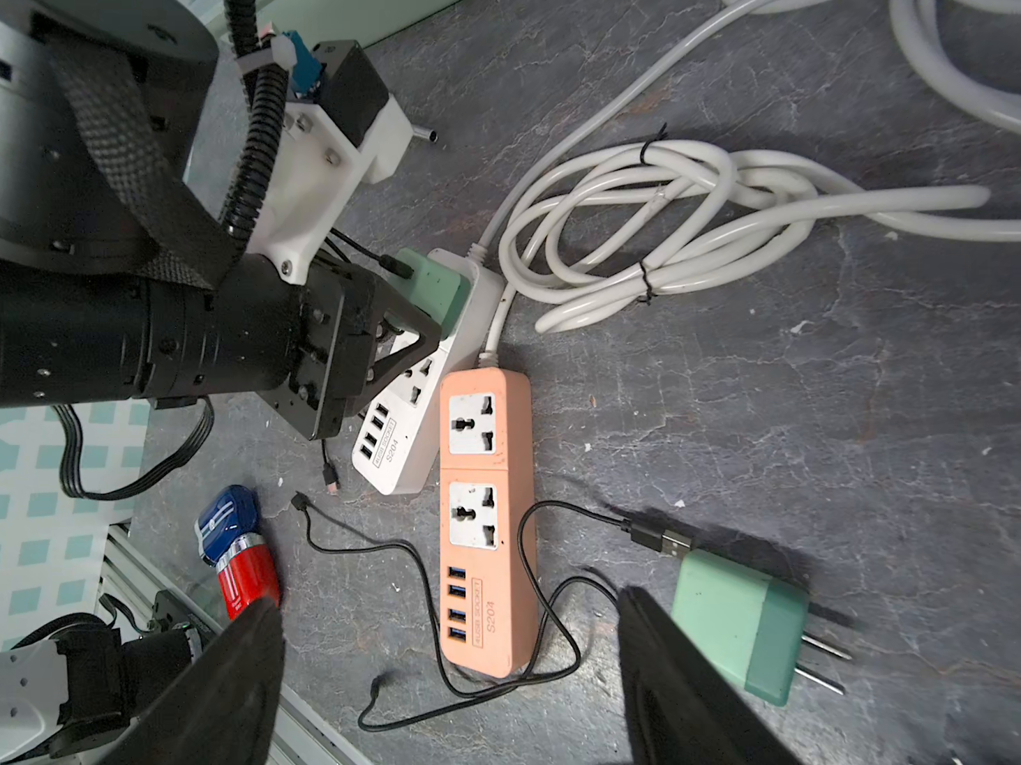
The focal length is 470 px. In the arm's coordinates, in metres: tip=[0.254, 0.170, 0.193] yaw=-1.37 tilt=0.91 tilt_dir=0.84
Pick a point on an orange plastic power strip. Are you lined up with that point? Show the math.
Orange plastic power strip: at (488, 605)
Where the gripper would land, going straight down: (446, 637)
Gap right in the picture ≈ -0.090 m, ignoring height (the point only appears right of the landing spot because of the viewpoint)
Gap up in the picture ≈ -0.033 m, ignoring height (the point only appears above the landing spot because of the viewpoint)
Picture right, in the arm's axes = (cos(yaw), sin(yaw)) = (cos(-1.37), sin(-1.37)) = (0.199, -0.980)
Picture up, in the arm's axes = (-sin(yaw), cos(yaw)) = (0.980, 0.199)
Move = gap right · picture right + gap up · picture up = -0.090 · (0.199, -0.980) + (-0.033) · (0.980, 0.199) = (-0.050, 0.082) m
Target = tip + move = (0.254, 0.170) + (-0.050, 0.082) = (0.204, 0.252) m
Length of the move = √((-0.050)² + 0.082²) = 0.096 m
Lined up (within 0.02 m)? 0.096 ≥ 0.02, so no
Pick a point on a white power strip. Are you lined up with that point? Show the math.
White power strip: at (396, 445)
Where the gripper would land, going straight down: (446, 637)
Gap right in the picture ≈ -0.160 m
Gap up in the picture ≈ 0.052 m
Picture right, in the arm's axes = (cos(yaw), sin(yaw)) = (cos(-1.37), sin(-1.37)) = (0.199, -0.980)
Picture up, in the arm's axes = (-sin(yaw), cos(yaw)) = (0.980, 0.199)
Move = gap right · picture right + gap up · picture up = -0.160 · (0.199, -0.980) + 0.052 · (0.980, 0.199) = (0.019, 0.167) m
Target = tip + move = (0.254, 0.170) + (0.019, 0.167) = (0.273, 0.337) m
Length of the move = √(0.019² + 0.167²) = 0.168 m
Lined up (within 0.02 m)? 0.168 ≥ 0.02, so no
